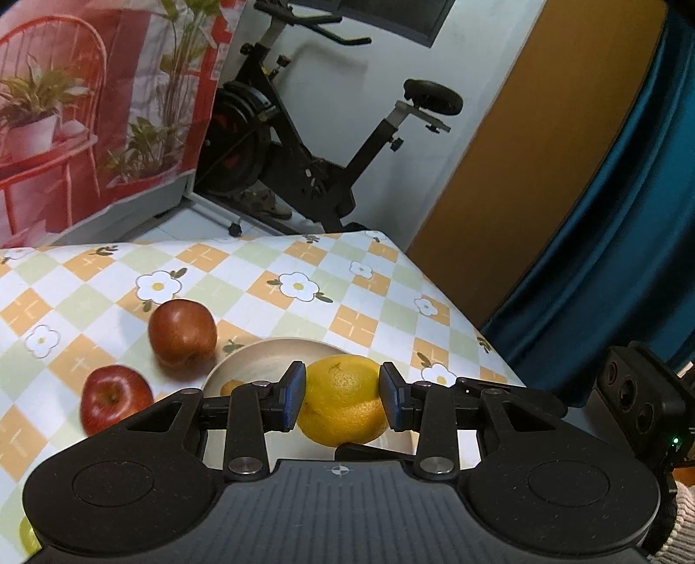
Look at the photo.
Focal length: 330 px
### Check whether the camera can see a lemon.
yes

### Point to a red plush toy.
not in this picture

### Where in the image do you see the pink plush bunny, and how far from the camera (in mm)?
pink plush bunny not visible

